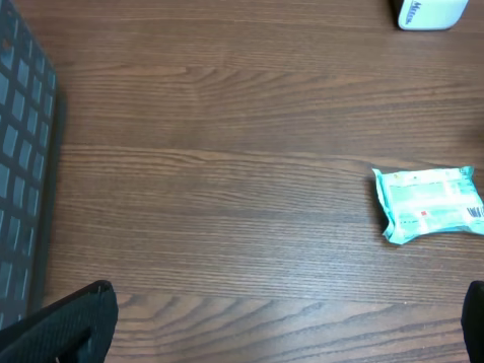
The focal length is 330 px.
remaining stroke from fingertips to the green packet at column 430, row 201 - 0.229 metres
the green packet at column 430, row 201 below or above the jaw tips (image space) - above
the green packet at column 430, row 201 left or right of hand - right
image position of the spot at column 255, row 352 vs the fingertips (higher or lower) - lower
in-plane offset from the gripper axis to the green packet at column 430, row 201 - 0.153 metres to the right / 0.096 metres down
